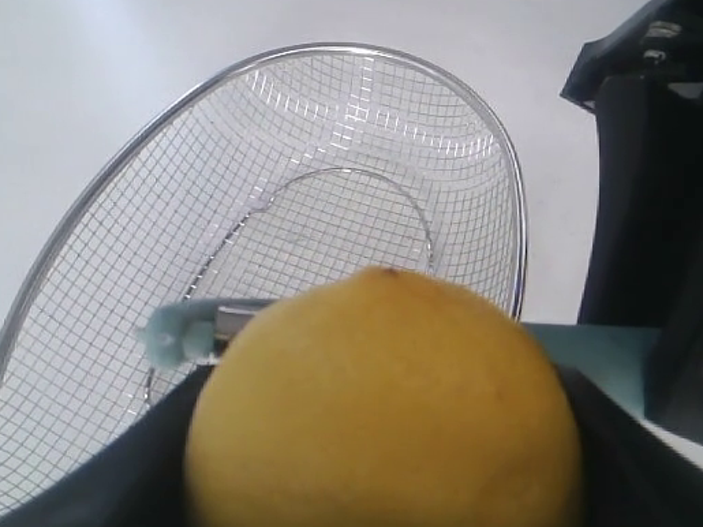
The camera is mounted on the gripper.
Along the viewing direction, how far away is point (111, 7)? about 19.2 inches
Can you tell if the lemon at (385, 434) is more than 4 inches away from the camera? Return a boolean. false
Of the basket at (23, 332) and point (261, 187), which has the smaller depth? the basket at (23, 332)
Length of the straight line joining point (261, 187) and the lemon at (385, 434)? about 12.9 inches
